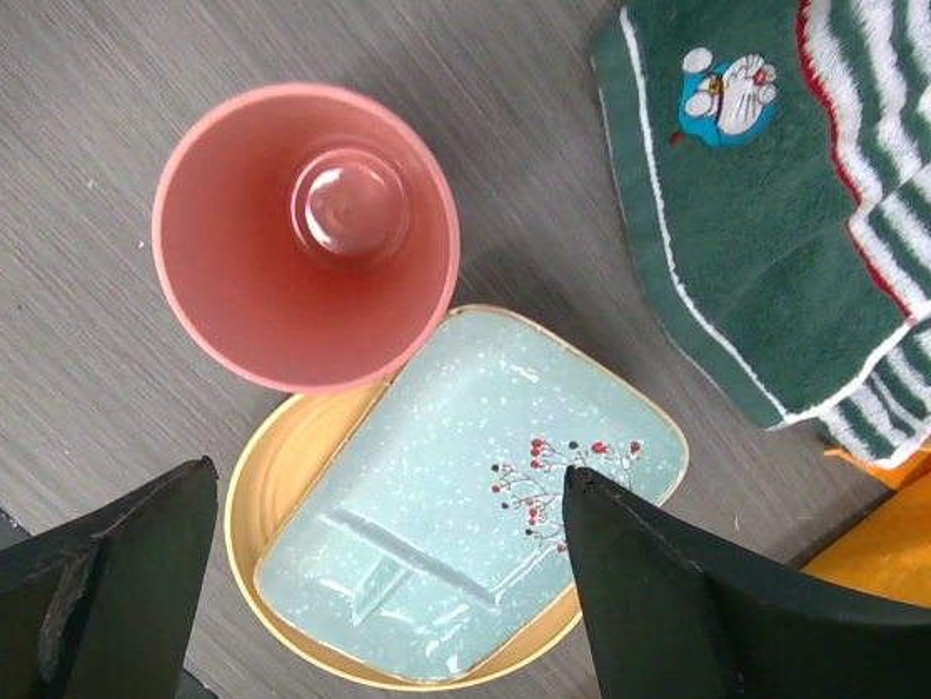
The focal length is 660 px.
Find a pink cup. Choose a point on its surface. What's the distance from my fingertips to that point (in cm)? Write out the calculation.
Where the fingertips would meet: pixel (387, 478), depth ≈ 14.9 cm
Pink cup: pixel (306, 234), depth ≈ 30.6 cm
Forward = object depth - fingertip depth = 30.6 - 14.9 = 15.7 cm
Right of the fingertips ≈ -4.1 cm
Down from the fingertips ≈ -9.5 cm
Total distance = sqrt(forward^2 + right^2 + down^2) = sqrt(15.7^2 + (-4.1)^2 + (-9.5)^2) = 18.8 cm
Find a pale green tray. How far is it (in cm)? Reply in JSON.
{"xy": [464, 502], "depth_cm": 32.5}
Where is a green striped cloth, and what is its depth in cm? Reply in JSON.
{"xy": [731, 219], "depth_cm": 25.6}
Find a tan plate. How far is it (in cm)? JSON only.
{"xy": [261, 509], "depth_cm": 34.6}
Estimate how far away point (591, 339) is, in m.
0.323
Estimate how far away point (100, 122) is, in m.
0.293
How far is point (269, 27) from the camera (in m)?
0.277
